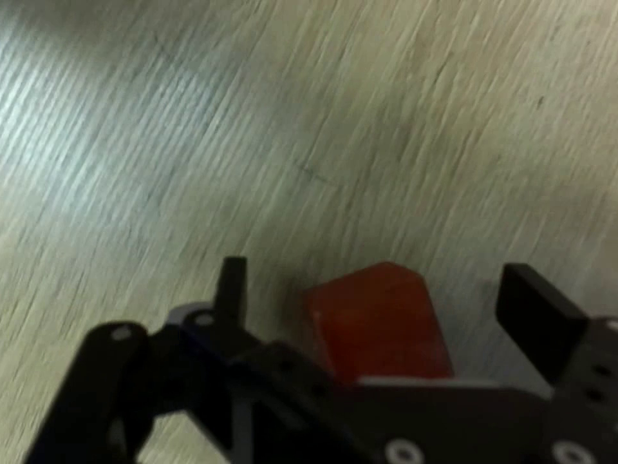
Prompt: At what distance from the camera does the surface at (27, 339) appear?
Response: It's about 7.1 inches away.

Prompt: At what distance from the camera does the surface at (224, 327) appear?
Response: It's about 4.4 inches away.

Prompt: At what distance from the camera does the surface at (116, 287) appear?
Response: It's about 7.2 inches away.

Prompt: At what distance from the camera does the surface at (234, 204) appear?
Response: It's about 7.4 inches away.

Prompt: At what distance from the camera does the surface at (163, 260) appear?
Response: It's about 7.3 inches away.

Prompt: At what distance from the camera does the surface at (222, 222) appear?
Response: It's about 7.4 inches away.

